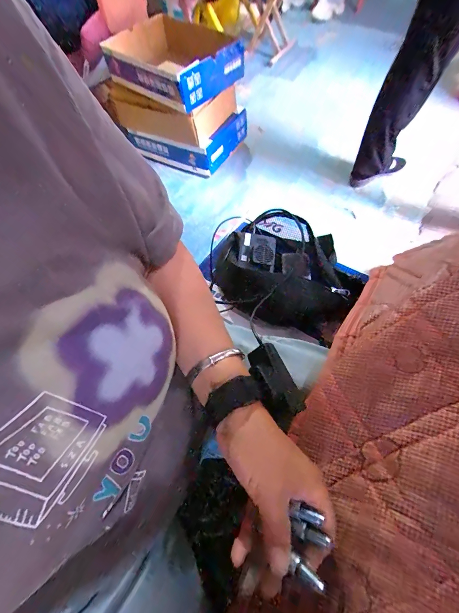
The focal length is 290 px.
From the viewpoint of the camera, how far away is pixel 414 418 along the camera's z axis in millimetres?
263

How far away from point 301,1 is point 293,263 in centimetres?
241.7

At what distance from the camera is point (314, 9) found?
1.86 metres

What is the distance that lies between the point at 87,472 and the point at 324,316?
446 mm

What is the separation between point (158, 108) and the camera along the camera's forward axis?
1.00m

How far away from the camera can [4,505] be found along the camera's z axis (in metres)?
0.15

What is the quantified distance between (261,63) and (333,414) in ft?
6.50

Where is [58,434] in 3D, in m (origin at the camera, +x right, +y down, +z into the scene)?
(-0.100, 0.075, 0.170)

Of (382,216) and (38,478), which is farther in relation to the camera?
(382,216)

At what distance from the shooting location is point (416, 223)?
3.221 feet

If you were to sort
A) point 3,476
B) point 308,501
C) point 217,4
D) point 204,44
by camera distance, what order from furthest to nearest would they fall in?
point 217,4, point 204,44, point 308,501, point 3,476

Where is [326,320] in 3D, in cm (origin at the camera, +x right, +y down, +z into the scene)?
(17.7, 2.6, 53.2)

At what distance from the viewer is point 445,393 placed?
0.853 ft

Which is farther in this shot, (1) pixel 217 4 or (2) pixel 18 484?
(1) pixel 217 4

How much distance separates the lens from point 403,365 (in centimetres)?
28.6

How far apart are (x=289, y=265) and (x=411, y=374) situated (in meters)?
0.32

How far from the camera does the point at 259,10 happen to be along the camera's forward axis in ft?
4.87

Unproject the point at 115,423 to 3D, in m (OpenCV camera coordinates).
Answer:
(-0.077, 0.079, 0.196)

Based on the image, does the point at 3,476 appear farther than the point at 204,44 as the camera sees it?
No

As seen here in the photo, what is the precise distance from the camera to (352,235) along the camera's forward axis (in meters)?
1.21

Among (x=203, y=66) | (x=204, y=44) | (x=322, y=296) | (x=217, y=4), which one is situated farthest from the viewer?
(x=217, y=4)

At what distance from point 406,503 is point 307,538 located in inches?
3.44
